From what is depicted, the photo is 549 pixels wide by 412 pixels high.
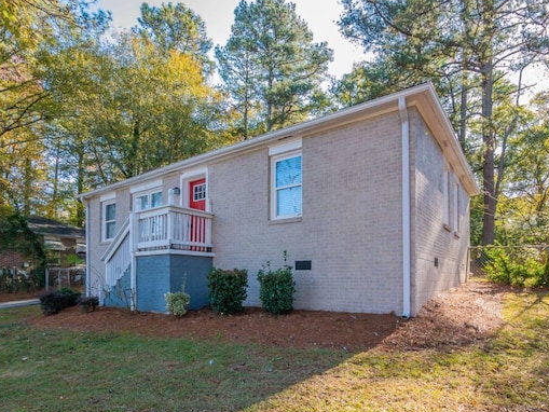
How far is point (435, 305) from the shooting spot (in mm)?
6995

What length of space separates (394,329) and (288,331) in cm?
174

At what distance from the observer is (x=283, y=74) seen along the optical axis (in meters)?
23.0

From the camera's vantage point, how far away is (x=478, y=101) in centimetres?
2089

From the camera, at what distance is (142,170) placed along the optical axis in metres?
21.1

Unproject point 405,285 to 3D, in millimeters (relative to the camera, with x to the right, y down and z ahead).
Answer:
(2306, 1398, 6256)

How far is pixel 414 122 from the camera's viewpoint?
6585mm

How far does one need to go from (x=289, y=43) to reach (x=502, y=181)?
16.8 meters

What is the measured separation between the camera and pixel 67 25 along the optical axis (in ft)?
23.8

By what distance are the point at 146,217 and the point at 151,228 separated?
0.39 m

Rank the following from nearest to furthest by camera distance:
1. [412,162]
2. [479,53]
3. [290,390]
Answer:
[290,390] → [412,162] → [479,53]

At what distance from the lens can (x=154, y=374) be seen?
474 cm

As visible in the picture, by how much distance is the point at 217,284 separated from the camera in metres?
7.64

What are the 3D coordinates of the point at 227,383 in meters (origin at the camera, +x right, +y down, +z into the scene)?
(-0.55, 2.07, 4.21)

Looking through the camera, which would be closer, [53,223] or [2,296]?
[2,296]

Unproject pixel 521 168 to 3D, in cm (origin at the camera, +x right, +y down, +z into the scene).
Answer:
(1601, -242, 2271)

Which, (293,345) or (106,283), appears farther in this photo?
(106,283)

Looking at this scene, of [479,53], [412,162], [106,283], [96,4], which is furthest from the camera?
[479,53]

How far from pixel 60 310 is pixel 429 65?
16.6 metres

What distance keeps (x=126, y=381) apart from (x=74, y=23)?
644cm

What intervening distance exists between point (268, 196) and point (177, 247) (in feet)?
8.15

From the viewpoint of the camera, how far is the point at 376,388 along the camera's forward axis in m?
3.79

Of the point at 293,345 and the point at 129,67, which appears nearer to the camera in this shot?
the point at 293,345
